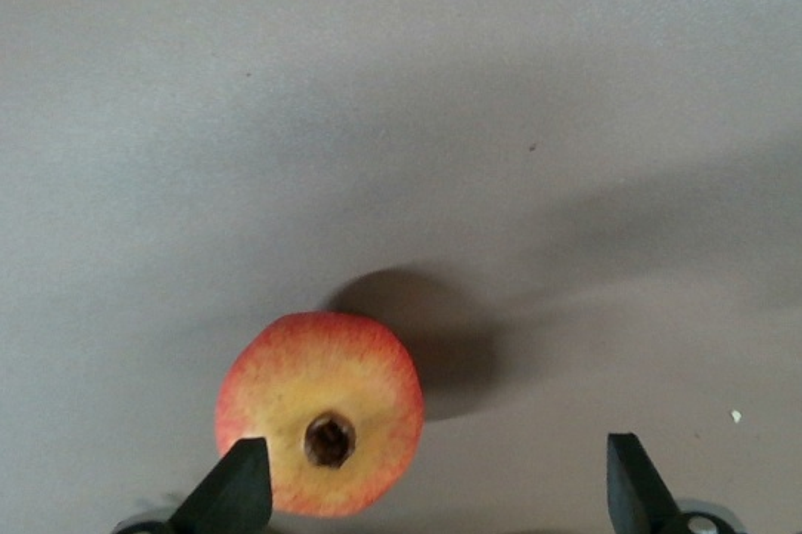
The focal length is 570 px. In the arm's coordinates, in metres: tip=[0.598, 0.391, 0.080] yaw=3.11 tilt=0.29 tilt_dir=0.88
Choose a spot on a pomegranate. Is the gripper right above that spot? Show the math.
Pomegranate: pixel (321, 413)
Going straight down, the gripper lands at: (485, 311)
Offset right in the image ~ -0.050 m
Offset up in the image ~ -0.015 m
Image right, in the arm's axes = (cos(yaw), sin(yaw)) = (cos(3.11), sin(3.11)) = (-1.000, 0.032)
Image up, in the arm's axes = (-sin(yaw), cos(yaw)) = (-0.032, -1.000)
Move = offset right * image right + offset up * image up = -0.050 * (-1.000, 0.032) + (-0.015) * (-0.032, -1.000) = (0.050, 0.013) m
Target = tip + move = (0.598, 0.391) + (0.050, 0.013) = (0.648, 0.404) m
Distance to move = sqrt(0.050**2 + 0.013**2) = 0.052 m
Lined up (within 0.02 m)? 0.052 >= 0.02, so no
